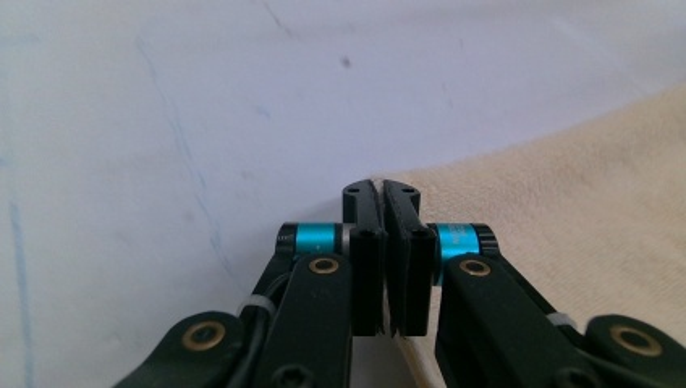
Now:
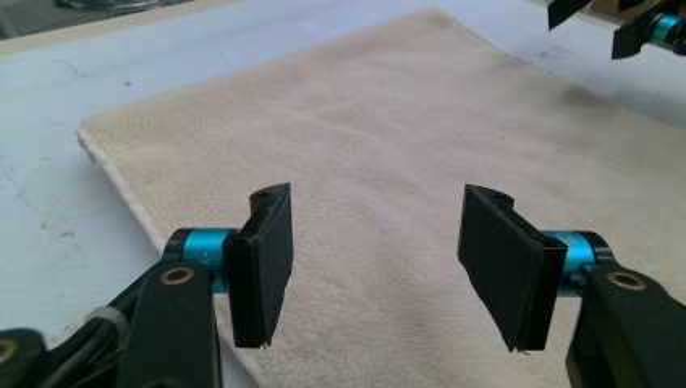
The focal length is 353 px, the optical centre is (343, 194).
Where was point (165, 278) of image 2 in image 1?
on the gripper
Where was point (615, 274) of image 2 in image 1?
on the gripper
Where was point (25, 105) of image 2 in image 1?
[217, 66]
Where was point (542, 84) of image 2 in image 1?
out of view
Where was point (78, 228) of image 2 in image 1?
hidden
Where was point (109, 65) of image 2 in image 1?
[319, 24]
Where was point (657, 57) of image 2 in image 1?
out of view
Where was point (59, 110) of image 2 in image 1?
[259, 86]
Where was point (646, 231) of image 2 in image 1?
out of view
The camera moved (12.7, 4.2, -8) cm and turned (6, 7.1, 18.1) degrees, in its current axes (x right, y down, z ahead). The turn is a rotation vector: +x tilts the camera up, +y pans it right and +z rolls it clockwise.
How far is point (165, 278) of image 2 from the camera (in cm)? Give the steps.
In image 1: it moves with the camera, so can't triangulate
Depth: about 6.6 cm
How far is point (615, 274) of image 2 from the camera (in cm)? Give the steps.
In image 1: it moves with the camera, so can't triangulate
Depth: about 6.7 cm
